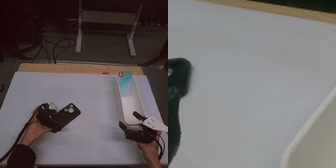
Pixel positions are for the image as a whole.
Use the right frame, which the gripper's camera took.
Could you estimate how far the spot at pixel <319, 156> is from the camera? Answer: around 5.4 inches
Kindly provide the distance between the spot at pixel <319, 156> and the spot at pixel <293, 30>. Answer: around 12.7 inches
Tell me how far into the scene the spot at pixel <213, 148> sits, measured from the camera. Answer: around 9.5 inches
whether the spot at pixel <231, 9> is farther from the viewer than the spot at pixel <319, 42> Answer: yes
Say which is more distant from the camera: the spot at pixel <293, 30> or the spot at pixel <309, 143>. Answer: the spot at pixel <293, 30>
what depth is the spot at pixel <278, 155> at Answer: around 9.0 inches
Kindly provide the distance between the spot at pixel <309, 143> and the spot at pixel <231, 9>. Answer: around 18.0 inches
